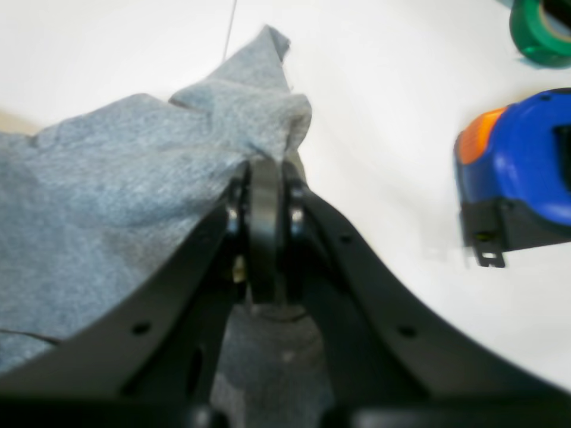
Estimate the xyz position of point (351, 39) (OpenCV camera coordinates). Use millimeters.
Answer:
(42, -112, 210)

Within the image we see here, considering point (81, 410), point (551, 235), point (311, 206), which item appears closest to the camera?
point (81, 410)

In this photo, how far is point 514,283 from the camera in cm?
20.5

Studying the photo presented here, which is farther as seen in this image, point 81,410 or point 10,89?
point 10,89

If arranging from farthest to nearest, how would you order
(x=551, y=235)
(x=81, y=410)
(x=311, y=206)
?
(x=551, y=235), (x=311, y=206), (x=81, y=410)

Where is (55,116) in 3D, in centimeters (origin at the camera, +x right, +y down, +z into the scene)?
(-15.3, -6.5, 20.9)

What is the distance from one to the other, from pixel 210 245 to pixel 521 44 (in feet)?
0.768

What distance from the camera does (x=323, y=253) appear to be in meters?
0.083

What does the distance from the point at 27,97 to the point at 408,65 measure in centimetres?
25.1

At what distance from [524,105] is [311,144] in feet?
0.372

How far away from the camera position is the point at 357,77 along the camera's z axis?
210mm

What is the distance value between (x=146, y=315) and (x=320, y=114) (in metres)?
0.178

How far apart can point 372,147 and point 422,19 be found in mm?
88

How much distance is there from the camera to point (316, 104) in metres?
0.210

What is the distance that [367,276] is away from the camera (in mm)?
71

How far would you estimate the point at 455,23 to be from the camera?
0.210m

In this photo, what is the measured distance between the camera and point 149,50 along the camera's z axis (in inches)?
8.39

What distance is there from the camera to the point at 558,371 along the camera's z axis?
0.203m

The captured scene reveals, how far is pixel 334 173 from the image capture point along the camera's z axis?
0.208m

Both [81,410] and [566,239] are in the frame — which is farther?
[566,239]

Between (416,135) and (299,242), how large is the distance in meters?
0.151

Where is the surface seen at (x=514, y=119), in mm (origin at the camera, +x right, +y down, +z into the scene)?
(116, -48, 169)
